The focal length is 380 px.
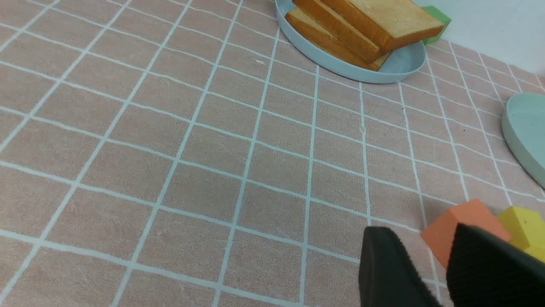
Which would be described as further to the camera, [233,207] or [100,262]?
[233,207]

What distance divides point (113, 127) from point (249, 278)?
144mm

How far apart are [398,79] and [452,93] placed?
10.0 cm

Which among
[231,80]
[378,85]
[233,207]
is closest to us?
[233,207]

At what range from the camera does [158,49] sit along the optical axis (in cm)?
35.5

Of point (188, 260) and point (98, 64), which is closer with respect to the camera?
point (188, 260)

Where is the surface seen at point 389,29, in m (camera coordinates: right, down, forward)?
(0.114, -0.129, 0.386)

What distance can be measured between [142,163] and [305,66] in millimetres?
225

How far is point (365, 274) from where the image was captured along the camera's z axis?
10.6cm

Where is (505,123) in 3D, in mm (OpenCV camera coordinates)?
(260, -39, 437)

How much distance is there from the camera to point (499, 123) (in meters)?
0.473

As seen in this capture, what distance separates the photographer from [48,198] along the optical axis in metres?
0.221

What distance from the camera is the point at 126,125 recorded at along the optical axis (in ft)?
0.916

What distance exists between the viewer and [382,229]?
110mm

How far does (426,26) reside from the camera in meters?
0.424

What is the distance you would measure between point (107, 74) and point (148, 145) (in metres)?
0.082

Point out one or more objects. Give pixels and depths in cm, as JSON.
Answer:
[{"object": "toast", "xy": [366, 21], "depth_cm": 39.2}]

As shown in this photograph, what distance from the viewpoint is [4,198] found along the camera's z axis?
213 mm
